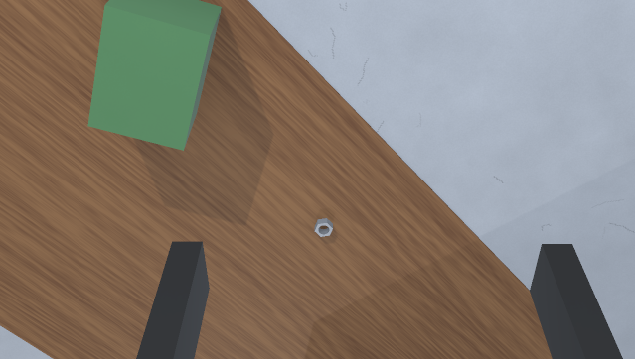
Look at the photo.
Prompt: Guess how far the block located at (152, 63) is from the lens.
Response: 29.5 centimeters

Prompt: For this photo, is pixel (383, 338) or pixel (211, 148) closer to the camera?
Response: pixel (211, 148)

Prompt: Kindly provide the distance between the nut located at (323, 231) and the block located at (152, 63).
Response: 15.2 centimeters

Prompt: Depth reading at the nut located at (323, 231)?
Response: 39.4 centimeters

Prompt: Depth to pixel (78, 209), please.
Response: 38.8 centimeters

Prompt: checking depth order, pixel (501, 37) or pixel (564, 237) nearer the camera?
Response: pixel (501, 37)

Prompt: Could you estimate how far pixel (1, 179) is from the camera?
Response: 37.7 centimeters

Prompt: Estimate the distance that separates pixel (564, 237) and pixel (78, 209).
Response: 29.6 centimeters

